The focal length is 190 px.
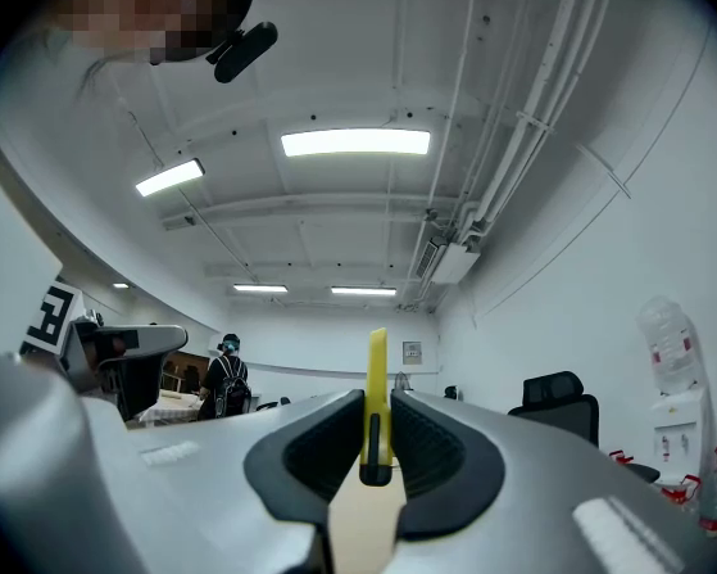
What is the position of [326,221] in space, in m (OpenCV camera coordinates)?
(-0.505, -1.013, 2.916)

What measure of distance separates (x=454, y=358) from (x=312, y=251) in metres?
3.649

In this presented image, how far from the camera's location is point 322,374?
14.782 feet

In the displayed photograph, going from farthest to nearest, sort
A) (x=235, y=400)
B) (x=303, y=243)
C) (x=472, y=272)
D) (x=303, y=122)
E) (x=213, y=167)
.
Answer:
(x=303, y=243) → (x=472, y=272) → (x=213, y=167) → (x=303, y=122) → (x=235, y=400)

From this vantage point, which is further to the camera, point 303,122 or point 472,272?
point 472,272

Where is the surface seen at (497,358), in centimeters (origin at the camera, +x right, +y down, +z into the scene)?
(190.2, 99.7, 217.6)

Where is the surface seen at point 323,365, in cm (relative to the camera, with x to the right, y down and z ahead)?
(-88.1, 193.5, 457.3)

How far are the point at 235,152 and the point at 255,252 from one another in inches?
82.16

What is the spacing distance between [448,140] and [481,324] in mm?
2671

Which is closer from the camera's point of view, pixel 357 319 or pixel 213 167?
pixel 213 167

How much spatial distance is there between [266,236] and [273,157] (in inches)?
61.47

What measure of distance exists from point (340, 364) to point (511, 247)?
4.276 metres

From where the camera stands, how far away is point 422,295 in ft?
13.792

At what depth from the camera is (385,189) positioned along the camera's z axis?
255.3 centimetres

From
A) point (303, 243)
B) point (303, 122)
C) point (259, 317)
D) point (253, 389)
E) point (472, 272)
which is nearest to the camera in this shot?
point (303, 122)

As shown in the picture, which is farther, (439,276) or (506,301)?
(439,276)

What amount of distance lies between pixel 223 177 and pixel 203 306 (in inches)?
134.31

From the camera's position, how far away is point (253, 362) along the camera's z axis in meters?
4.606

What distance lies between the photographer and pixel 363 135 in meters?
1.319

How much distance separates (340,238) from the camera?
3.407 meters

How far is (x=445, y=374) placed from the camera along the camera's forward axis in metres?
3.935

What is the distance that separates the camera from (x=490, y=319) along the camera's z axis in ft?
8.020

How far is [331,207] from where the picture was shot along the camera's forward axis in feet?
9.237
